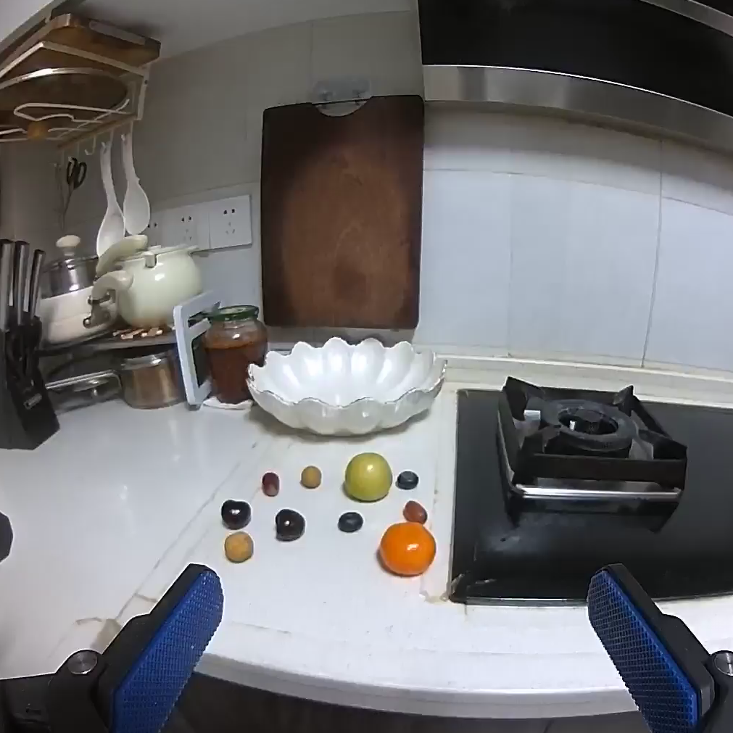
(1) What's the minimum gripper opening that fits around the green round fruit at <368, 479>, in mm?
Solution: 47 mm
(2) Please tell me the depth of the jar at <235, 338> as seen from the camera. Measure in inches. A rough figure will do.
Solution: 25 in
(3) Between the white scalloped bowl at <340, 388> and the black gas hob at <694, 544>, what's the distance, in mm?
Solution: 550 mm
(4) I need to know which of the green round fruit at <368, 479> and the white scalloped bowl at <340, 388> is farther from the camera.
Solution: the white scalloped bowl
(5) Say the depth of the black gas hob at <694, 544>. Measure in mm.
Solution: 360 mm
